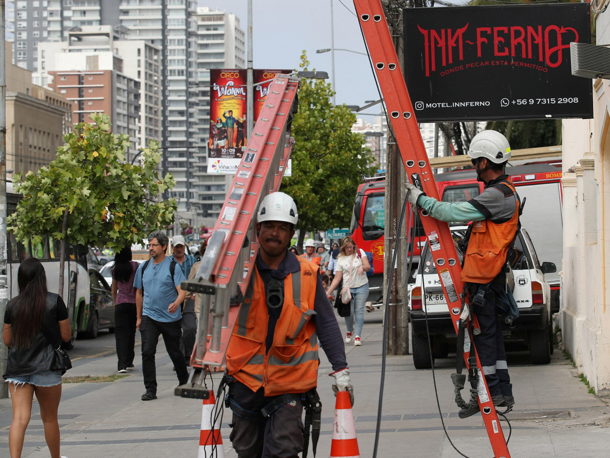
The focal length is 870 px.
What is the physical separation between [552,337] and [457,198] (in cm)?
845

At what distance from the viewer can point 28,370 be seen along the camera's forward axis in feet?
21.7

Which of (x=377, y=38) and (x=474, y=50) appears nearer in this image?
(x=377, y=38)

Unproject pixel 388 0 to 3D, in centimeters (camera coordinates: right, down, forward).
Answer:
(126, -344, 1316)

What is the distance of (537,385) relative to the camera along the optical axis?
33.2 ft

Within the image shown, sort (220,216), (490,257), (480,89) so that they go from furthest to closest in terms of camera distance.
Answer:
(480,89) → (490,257) → (220,216)

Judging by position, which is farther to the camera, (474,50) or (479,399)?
(474,50)

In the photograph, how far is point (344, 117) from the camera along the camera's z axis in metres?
44.0

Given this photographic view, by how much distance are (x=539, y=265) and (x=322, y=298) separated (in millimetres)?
8681

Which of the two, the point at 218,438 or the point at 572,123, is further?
the point at 572,123

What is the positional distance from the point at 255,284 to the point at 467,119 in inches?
224

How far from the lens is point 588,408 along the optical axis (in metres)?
8.44

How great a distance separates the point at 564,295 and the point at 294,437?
10.1 metres

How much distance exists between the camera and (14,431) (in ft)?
21.6

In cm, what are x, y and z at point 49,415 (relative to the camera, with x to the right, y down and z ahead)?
(-198, 144, 672)

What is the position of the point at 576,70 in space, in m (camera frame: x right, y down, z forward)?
(2.39, -1.39, 7.70)

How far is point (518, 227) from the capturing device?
6086mm

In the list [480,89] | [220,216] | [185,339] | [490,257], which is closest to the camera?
[220,216]

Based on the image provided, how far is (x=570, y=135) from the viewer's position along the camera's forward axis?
42.9ft

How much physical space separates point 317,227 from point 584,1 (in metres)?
34.6

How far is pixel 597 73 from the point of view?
25.4 feet

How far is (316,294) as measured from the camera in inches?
194

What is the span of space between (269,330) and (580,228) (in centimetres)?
736
